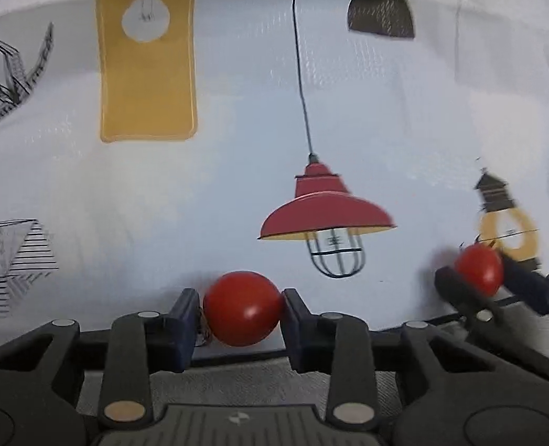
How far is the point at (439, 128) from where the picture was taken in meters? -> 0.262
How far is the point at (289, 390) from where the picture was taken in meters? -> 0.169
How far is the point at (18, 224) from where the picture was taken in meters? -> 0.181
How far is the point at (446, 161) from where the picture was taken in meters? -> 0.256
